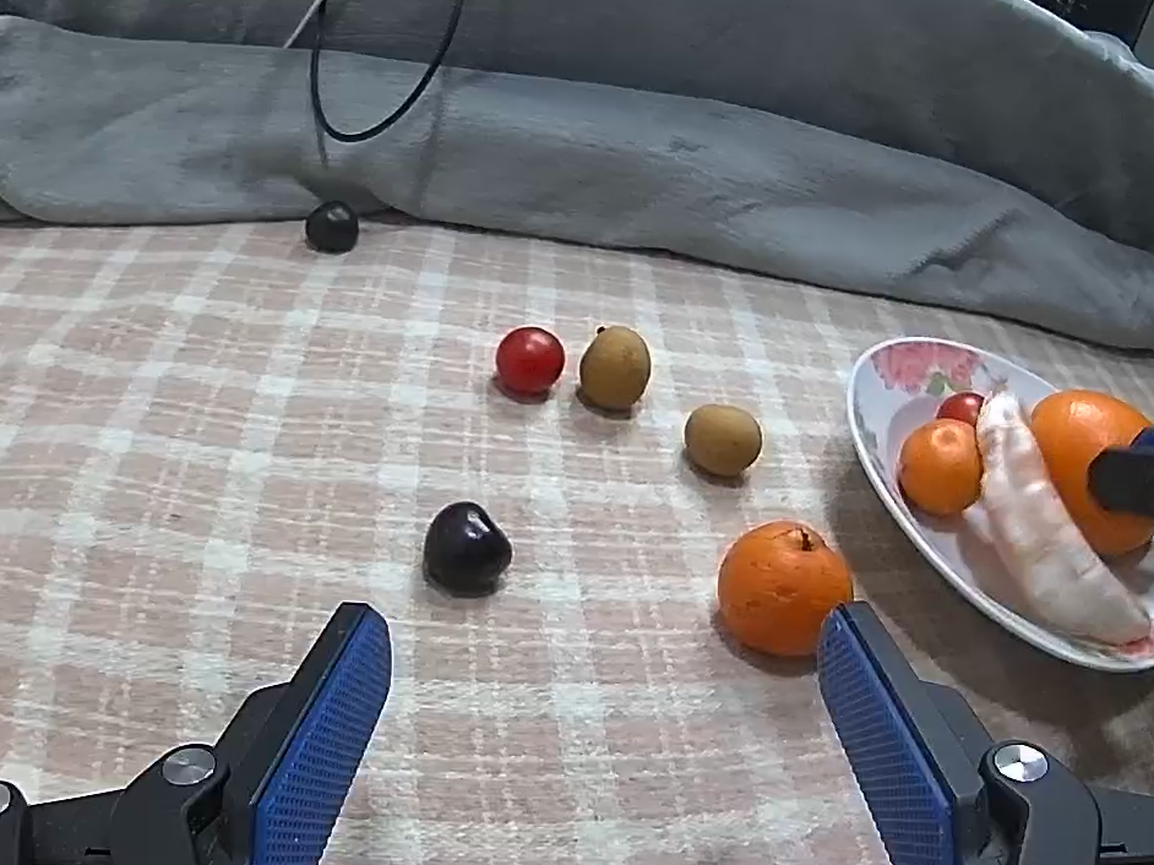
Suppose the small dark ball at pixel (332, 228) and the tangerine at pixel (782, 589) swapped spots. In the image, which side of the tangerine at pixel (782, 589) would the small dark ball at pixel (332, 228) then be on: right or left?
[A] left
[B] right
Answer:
[B]
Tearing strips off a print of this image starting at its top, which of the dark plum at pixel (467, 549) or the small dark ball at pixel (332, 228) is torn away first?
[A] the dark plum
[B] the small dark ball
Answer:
[B]
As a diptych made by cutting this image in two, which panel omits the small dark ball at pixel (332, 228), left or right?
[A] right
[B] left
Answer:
[A]
